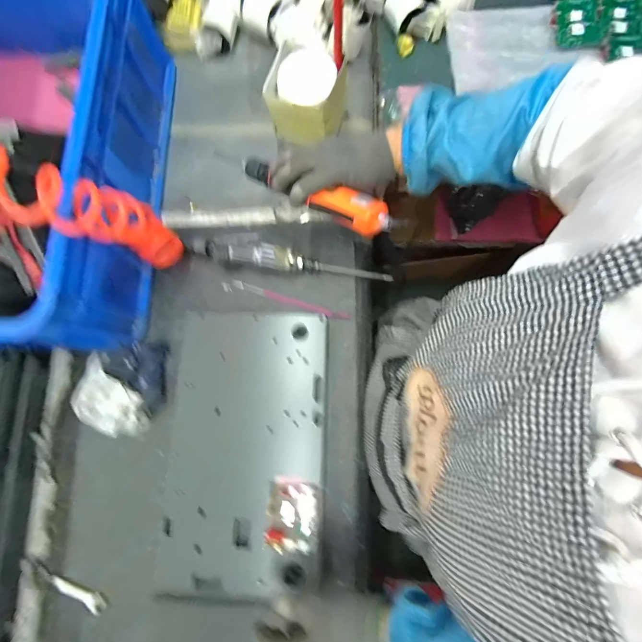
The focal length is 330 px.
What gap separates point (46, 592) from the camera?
1.556 ft

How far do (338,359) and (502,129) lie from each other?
35.7cm

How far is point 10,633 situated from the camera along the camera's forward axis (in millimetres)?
462

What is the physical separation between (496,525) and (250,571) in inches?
16.26

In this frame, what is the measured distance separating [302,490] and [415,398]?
268 mm

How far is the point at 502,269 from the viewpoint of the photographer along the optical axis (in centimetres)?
108.9

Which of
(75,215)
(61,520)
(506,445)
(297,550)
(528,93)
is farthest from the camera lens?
(61,520)

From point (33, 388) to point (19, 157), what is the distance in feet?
1.20

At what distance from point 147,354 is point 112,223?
0.21m

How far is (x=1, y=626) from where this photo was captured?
0.46 meters

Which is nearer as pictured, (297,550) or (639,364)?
(639,364)

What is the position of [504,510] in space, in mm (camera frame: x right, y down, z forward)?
(103, 107, 183)

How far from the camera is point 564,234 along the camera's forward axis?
238 mm

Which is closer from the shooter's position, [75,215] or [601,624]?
[601,624]

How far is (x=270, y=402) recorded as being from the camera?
1.665 ft

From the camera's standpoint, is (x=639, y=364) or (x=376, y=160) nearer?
(x=639, y=364)

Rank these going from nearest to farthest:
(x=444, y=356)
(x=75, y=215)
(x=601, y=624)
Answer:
(x=601, y=624) < (x=444, y=356) < (x=75, y=215)

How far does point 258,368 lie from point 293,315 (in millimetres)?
102

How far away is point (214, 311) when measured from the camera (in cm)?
54.5

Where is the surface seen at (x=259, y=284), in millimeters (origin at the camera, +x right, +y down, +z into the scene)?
(-105, -63, 557)

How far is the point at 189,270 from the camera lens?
574 millimetres

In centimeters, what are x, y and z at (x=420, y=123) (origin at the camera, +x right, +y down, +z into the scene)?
(11.9, -23.6, 39.0)

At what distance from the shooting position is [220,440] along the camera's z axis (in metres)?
0.51
